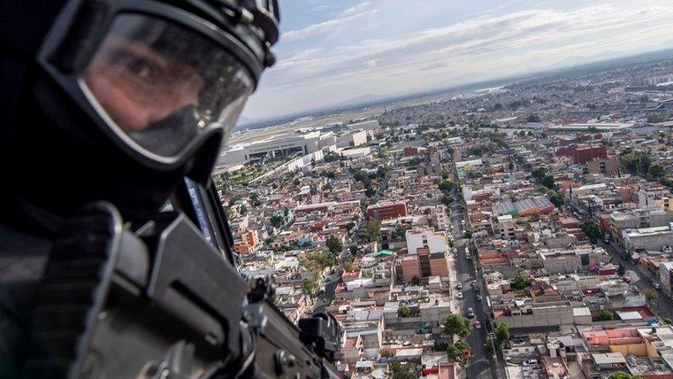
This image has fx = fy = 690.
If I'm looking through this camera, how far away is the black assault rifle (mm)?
about 675 mm
